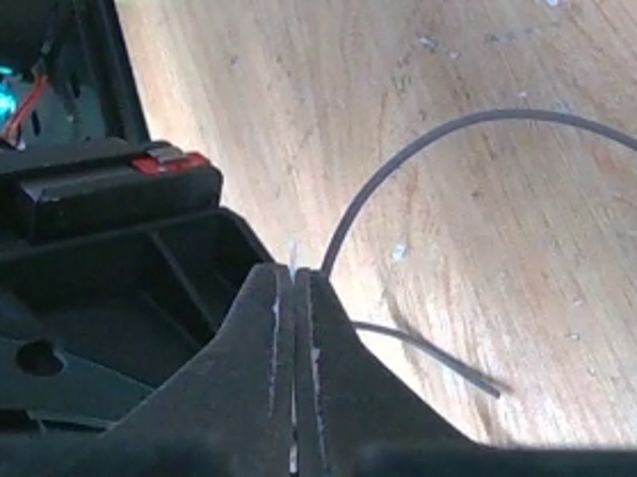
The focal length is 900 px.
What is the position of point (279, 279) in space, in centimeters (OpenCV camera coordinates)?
(-0.6, 0.6, 13.8)

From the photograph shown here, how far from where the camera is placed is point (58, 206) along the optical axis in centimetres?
19.8

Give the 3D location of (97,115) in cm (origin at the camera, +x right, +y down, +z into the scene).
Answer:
(-11.3, -6.3, 45.3)

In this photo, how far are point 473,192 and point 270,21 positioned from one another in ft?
0.434

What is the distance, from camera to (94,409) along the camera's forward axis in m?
0.189

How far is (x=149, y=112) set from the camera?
44.7 centimetres

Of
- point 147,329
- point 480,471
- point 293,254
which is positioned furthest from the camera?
point 293,254

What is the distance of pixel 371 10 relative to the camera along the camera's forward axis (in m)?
0.355

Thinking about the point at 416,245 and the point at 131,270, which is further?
the point at 416,245

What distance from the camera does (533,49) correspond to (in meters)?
0.307

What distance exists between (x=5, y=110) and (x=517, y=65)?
310 mm

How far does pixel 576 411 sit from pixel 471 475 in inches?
10.75

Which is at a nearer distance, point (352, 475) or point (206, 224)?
point (352, 475)

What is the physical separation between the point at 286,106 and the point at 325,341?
28.5 centimetres

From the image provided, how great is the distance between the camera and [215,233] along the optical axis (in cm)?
22.6

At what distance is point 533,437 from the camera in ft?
0.986

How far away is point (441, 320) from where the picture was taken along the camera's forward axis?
326 millimetres

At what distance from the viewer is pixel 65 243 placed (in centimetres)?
20.0

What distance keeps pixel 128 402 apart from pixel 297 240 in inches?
7.50

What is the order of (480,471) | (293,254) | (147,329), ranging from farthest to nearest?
(293,254), (147,329), (480,471)

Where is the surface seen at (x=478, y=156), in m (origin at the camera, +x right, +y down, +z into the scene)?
(0.057, -0.030, 0.319)

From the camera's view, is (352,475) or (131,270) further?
(131,270)

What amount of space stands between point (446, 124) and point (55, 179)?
166mm
